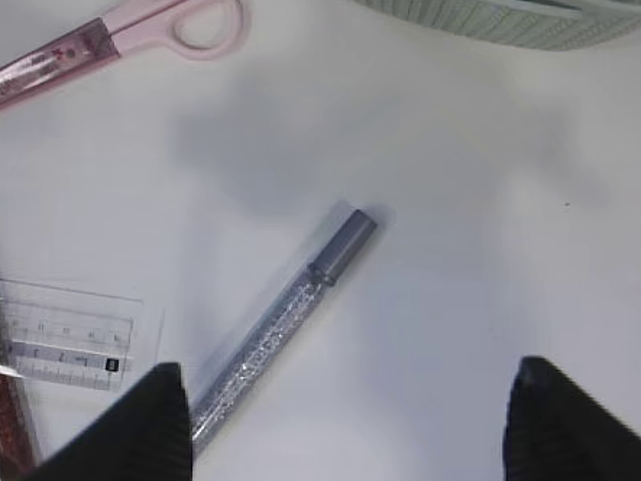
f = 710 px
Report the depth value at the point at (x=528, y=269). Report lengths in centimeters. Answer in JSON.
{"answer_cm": 29.8}
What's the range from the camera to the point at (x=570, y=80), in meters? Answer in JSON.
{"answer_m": 0.300}
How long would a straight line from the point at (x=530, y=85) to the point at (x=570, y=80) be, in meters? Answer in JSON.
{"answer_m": 0.018}
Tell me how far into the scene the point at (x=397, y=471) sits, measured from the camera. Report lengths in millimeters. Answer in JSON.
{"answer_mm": 296}
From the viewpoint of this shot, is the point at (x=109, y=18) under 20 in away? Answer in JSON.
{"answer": true}
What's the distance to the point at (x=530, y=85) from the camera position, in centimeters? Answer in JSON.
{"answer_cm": 30.0}
